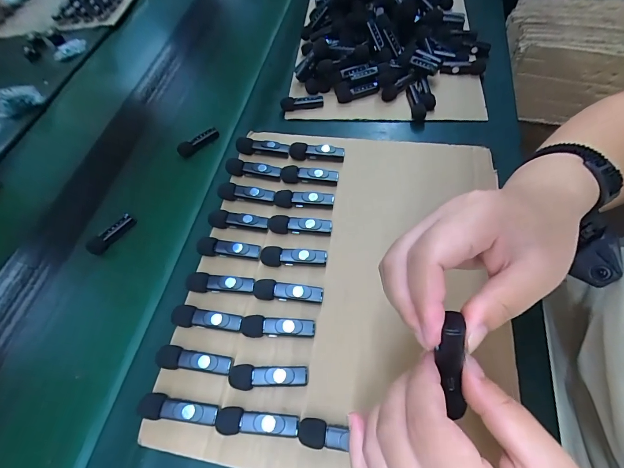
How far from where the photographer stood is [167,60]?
65.3cm

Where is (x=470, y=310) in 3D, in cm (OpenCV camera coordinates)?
(8.0, 3.8, 16.6)

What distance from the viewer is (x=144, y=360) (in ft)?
1.144

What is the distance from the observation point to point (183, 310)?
304mm

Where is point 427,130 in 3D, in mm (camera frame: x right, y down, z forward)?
(166, -149, 474)

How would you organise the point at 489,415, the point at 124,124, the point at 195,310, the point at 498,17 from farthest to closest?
the point at 124,124 > the point at 498,17 > the point at 195,310 > the point at 489,415

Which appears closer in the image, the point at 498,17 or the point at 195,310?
the point at 195,310

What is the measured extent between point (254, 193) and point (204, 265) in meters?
0.093

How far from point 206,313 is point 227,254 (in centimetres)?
6.1

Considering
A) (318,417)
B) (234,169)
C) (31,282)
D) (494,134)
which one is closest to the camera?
(318,417)

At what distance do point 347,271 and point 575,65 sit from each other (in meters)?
0.577

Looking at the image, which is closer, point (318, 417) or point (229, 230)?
point (318, 417)

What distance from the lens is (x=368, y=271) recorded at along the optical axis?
1.058 ft

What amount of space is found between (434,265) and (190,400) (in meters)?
0.236

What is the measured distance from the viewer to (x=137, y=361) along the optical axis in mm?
349

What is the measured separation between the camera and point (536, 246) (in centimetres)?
16.8

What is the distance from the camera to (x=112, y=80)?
873 mm

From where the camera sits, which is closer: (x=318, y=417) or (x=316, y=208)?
(x=318, y=417)

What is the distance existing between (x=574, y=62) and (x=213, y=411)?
2.437ft

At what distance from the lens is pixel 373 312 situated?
0.304 meters

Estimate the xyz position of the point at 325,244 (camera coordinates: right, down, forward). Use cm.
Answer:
(1.4, 1.1, 34.1)

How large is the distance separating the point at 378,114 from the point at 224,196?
10.48 inches

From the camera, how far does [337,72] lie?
498 mm
